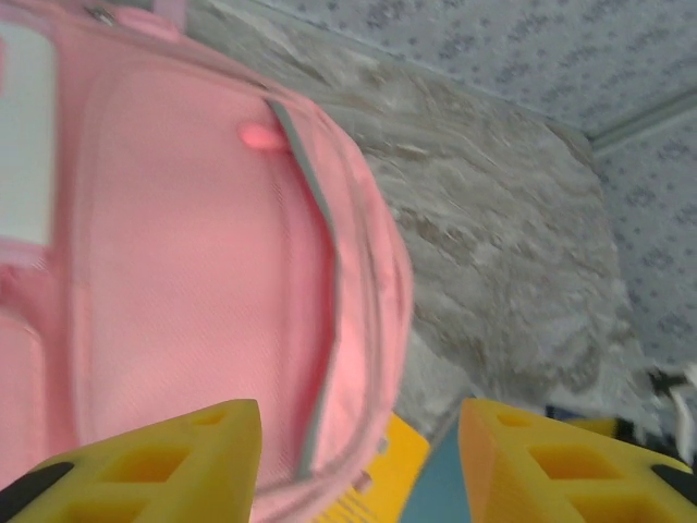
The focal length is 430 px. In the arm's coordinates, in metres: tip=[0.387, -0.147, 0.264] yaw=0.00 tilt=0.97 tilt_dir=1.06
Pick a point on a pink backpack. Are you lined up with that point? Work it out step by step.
Pink backpack: at (186, 274)
Going straight down, the gripper lands at: (137, 415)
Error right in the image ≈ -0.002 m
Error up in the image ≈ 0.075 m
Image right, in the arm's axes = (cos(yaw), sin(yaw)) = (cos(0.00), sin(0.00)) = (1.000, 0.000)
Image up, in the arm's axes = (-sin(yaw), cos(yaw)) = (0.000, 1.000)
Move = error right × image right + error up × image up = -0.002 × (1.000, 0.000) + 0.075 × (0.000, 1.000) = (-0.002, 0.075) m
New position = tip + move = (0.387, -0.147) + (-0.002, 0.075) = (0.385, -0.072) m
Length of the move = √((-0.002)² + 0.075²) = 0.075 m
Lined up (within 0.02 m)? 0.075 ≥ 0.02, so no
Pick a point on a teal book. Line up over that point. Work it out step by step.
Teal book: at (436, 496)
Going straight down, the gripper lands at: (137, 415)
Error right in the image ≈ 0.259 m
Error up in the image ≈ -0.069 m
Image right, in the arm's axes = (cos(yaw), sin(yaw)) = (cos(0.00), sin(0.00)) = (1.000, 0.000)
Image up, in the arm's axes = (-sin(yaw), cos(yaw)) = (0.000, 1.000)
Move = error right × image right + error up × image up = 0.259 × (1.000, 0.000) + (-0.069) × (0.000, 1.000) = (0.259, -0.069) m
New position = tip + move = (0.387, -0.147) + (0.259, -0.069) = (0.646, -0.216) m
Length of the move = √(0.259² + (-0.069)²) = 0.268 m
Lined up to begin with (within 0.02 m)? 0.268 ≥ 0.02, so no
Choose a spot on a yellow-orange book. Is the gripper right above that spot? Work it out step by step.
Yellow-orange book: at (383, 477)
Going straight down, the gripper lands at: (137, 415)
Error right in the image ≈ 0.199 m
Error up in the image ≈ -0.049 m
Image right, in the arm's axes = (cos(yaw), sin(yaw)) = (cos(0.00), sin(0.00)) = (1.000, 0.000)
Image up, in the arm's axes = (-sin(yaw), cos(yaw)) = (0.000, 1.000)
Move = error right × image right + error up × image up = 0.199 × (1.000, 0.000) + (-0.049) × (0.000, 1.000) = (0.199, -0.049) m
New position = tip + move = (0.387, -0.147) + (0.199, -0.049) = (0.586, -0.196) m
Length of the move = √(0.199² + (-0.049)²) = 0.205 m
Lined up (within 0.02 m)? 0.205 ≥ 0.02, so no
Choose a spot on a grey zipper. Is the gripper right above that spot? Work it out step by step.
Grey zipper: at (306, 168)
Going straight down, the gripper lands at: (137, 415)
Error right in the image ≈ 0.063 m
Error up in the image ≈ 0.160 m
Image right, in the arm's axes = (cos(yaw), sin(yaw)) = (cos(0.00), sin(0.00)) = (1.000, 0.000)
Image up, in the arm's axes = (-sin(yaw), cos(yaw)) = (0.000, 1.000)
Move = error right × image right + error up × image up = 0.063 × (1.000, 0.000) + 0.160 × (0.000, 1.000) = (0.063, 0.160) m
New position = tip + move = (0.387, -0.147) + (0.063, 0.160) = (0.450, 0.013) m
Length of the move = √(0.063² + 0.160²) = 0.172 m
Lined up (within 0.02 m)? 0.172 ≥ 0.02, so no
